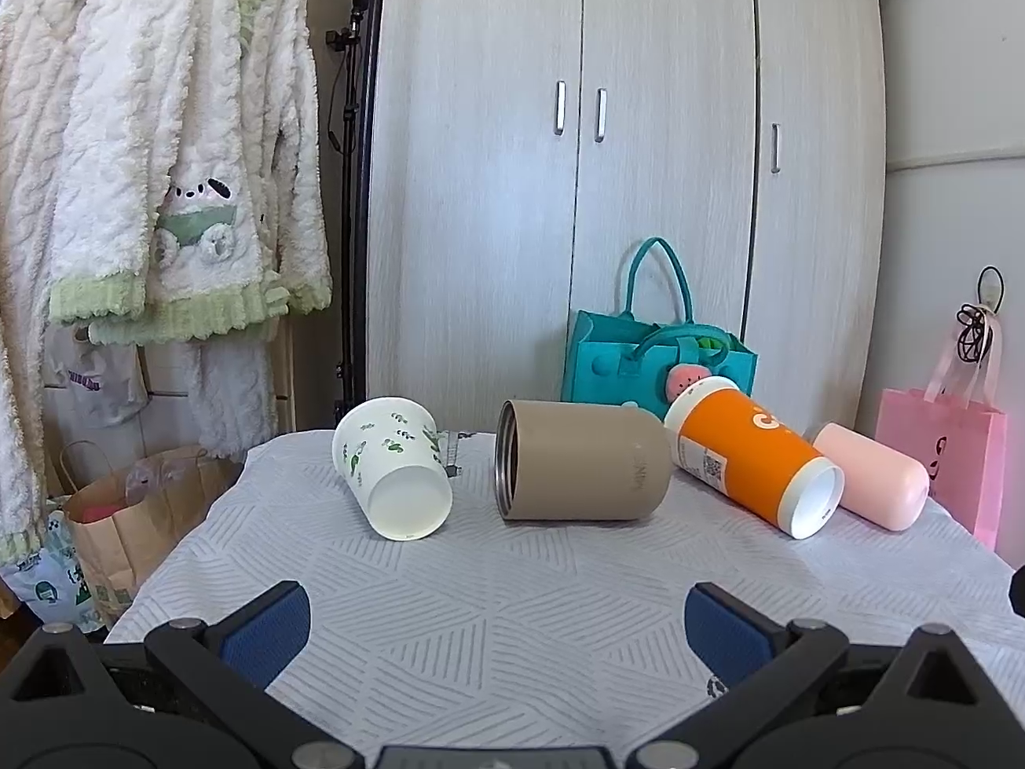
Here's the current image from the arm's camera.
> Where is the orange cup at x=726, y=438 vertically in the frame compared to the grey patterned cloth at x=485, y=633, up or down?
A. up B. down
A
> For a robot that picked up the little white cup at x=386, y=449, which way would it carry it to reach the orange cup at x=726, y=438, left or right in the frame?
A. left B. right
B
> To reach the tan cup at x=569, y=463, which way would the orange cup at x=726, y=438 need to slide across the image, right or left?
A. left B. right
A
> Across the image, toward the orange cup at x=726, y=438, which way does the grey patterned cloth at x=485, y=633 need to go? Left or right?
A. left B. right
B
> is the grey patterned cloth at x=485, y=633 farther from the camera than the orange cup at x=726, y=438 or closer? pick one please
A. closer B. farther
A
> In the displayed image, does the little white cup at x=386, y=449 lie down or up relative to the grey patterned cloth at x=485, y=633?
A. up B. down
A
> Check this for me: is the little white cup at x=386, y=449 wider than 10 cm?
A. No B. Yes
A
